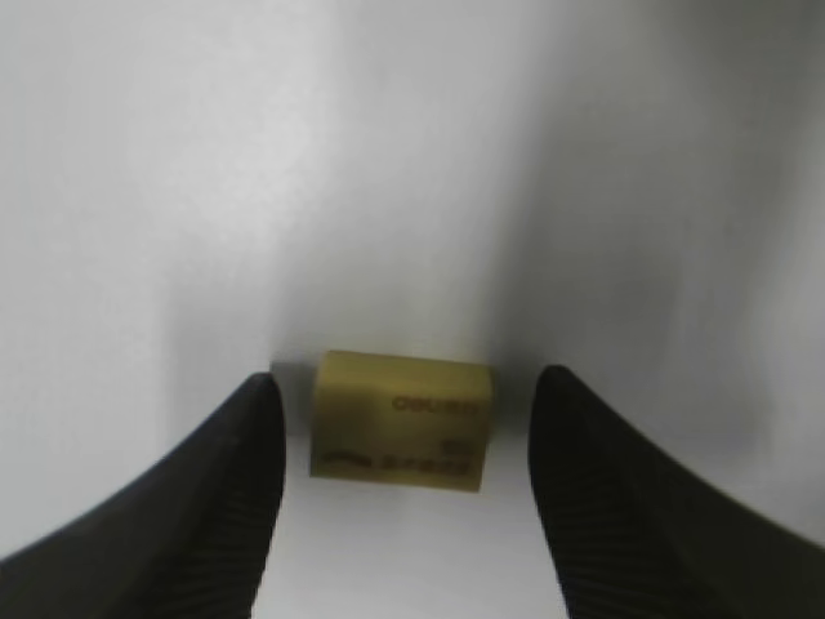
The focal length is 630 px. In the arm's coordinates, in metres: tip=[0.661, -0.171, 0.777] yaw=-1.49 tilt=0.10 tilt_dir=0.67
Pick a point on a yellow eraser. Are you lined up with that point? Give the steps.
Yellow eraser: at (402, 419)
Spot straight below the gripper: (409, 417)
Gap right in the picture: about 0.000 m
Gap up in the picture: about 0.007 m
Picture right, in the arm's axes = (cos(yaw), sin(yaw)) = (cos(-1.49), sin(-1.49)) = (0.081, -0.997)
Picture up, in the arm's axes = (-sin(yaw), cos(yaw)) = (0.997, 0.081)
Move = gap right * picture right + gap up * picture up = 0.000 * (0.081, -0.997) + 0.007 * (0.997, 0.081) = (0.007, 0.001) m
Target = tip + move = (0.661, -0.171) + (0.007, 0.001) = (0.668, -0.170) m
Length of the move = sqrt(0.007^2 + 0.001^2) = 0.007 m
Lined up (within 0.02 m)? 0.007 < 0.02, so yes
